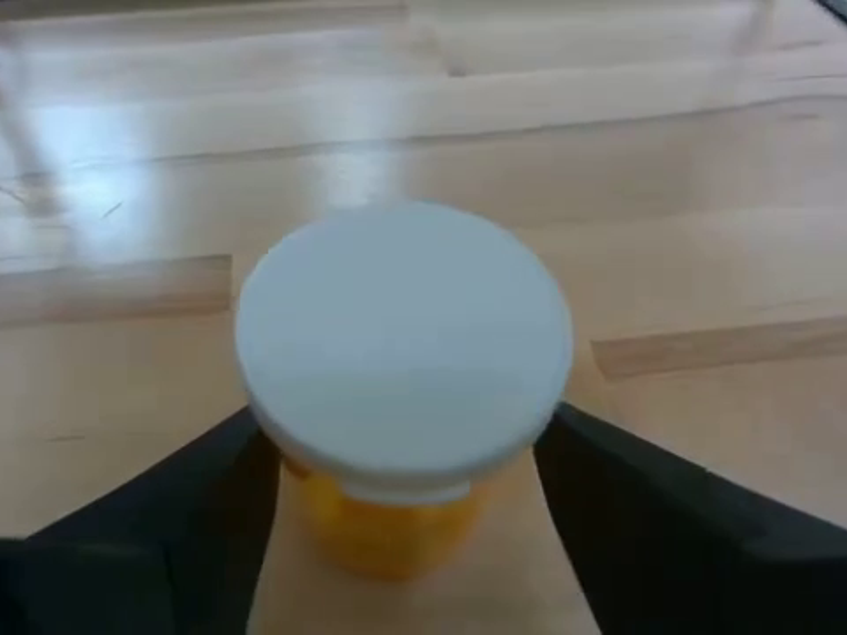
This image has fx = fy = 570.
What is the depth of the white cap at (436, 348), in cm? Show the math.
Real size ~ 4.2 cm
Opposite edges: (242, 375), (570, 330)
Size in the image = sqrt((570 - 242)**2 + (375 - 330)**2) = 331 px
Depth = focal length * real size / size in the image = 570 * 4.2 / 331 = 7.2 cm
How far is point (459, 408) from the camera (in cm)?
6.8
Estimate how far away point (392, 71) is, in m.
0.235
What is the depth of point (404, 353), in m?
0.071
